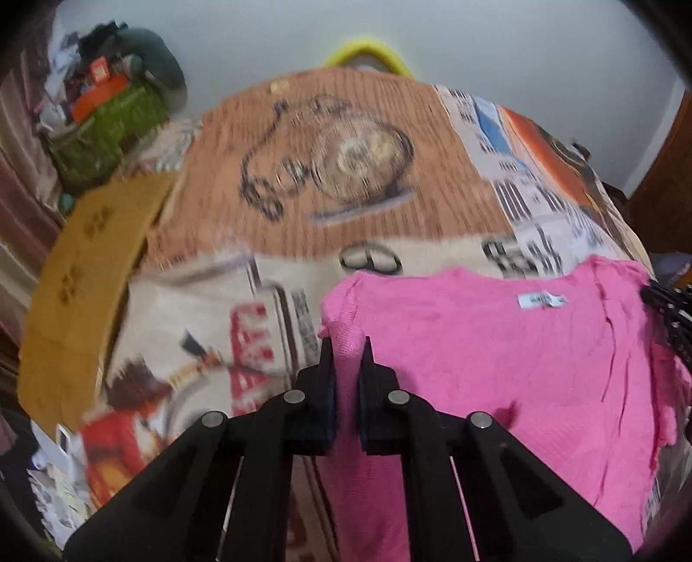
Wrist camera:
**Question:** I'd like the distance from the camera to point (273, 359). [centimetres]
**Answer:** 20.6 cm.

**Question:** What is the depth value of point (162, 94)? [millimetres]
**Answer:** 834 mm.

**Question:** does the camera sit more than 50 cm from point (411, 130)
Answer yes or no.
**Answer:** No.

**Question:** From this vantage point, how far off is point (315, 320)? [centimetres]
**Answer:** 22.4 cm.

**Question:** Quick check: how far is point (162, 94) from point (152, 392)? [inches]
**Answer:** 56.0 in.

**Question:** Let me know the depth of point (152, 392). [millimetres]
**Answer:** 168 mm.

